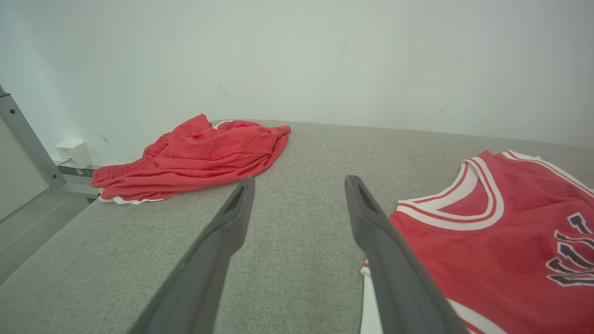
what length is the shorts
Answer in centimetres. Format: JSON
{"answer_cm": 29}
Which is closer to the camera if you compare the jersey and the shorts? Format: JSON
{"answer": "jersey"}
